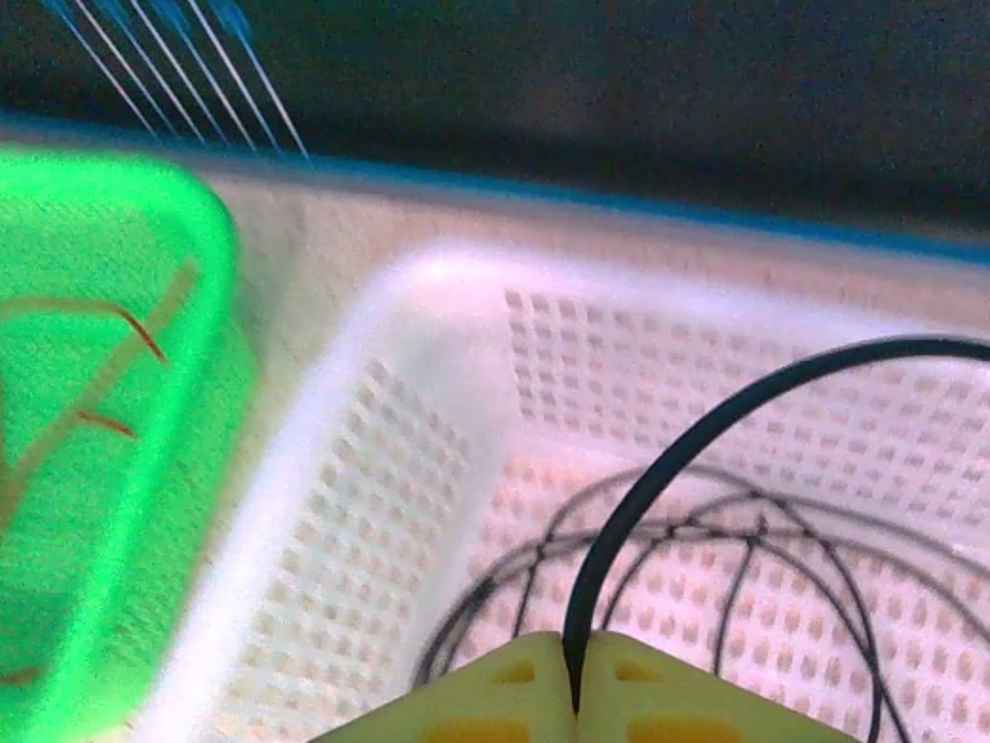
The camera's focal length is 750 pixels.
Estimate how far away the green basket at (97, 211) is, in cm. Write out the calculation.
Real size ≈ 23.4 cm
Opposite edges: (104, 156), (104, 728)
Size in the image = 728 - 156 = 572 px
Depth = focal length · real size / size in the image = 750 · 23.4 / 572 = 30.7 cm
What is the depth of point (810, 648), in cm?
29.5
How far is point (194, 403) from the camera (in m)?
0.274
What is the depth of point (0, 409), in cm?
38.1
